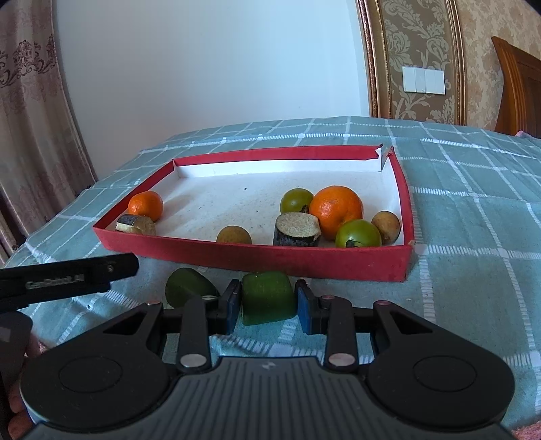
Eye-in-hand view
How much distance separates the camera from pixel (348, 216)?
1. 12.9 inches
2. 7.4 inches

2

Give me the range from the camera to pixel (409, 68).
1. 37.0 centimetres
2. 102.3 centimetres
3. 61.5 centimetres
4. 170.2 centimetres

3

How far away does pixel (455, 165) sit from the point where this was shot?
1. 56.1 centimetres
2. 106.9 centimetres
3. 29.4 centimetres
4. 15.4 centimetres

3

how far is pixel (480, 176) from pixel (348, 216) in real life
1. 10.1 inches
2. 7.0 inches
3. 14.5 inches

1

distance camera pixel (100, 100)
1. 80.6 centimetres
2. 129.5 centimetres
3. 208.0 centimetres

1

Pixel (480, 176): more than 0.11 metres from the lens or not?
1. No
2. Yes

2

